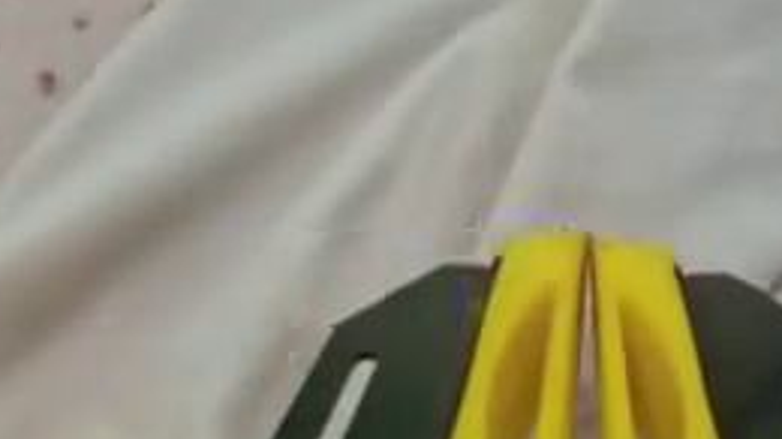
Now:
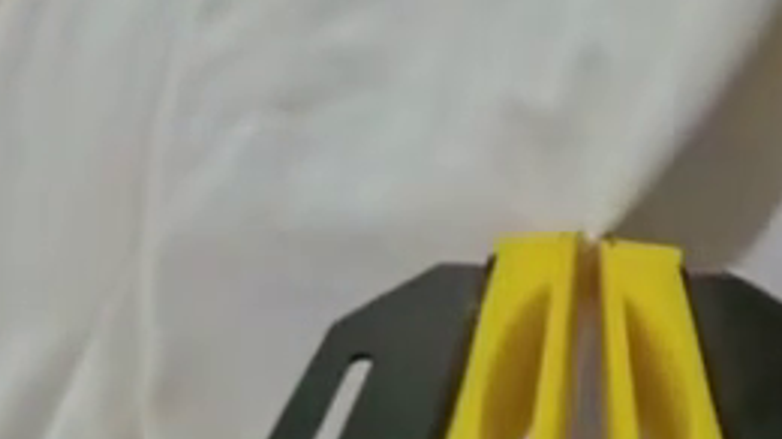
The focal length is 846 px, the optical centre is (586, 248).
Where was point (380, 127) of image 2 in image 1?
out of view
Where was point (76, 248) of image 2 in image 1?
out of view
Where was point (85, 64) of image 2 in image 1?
out of view
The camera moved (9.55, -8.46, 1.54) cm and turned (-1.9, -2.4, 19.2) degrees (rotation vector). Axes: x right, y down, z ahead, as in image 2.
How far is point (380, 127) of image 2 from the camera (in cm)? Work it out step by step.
Match in image 1: out of view, so can't triangulate
Estimated depth ~ 22.5 cm
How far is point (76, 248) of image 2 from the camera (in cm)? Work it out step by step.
Match in image 1: out of view, so can't triangulate
Estimated depth ~ 21.3 cm
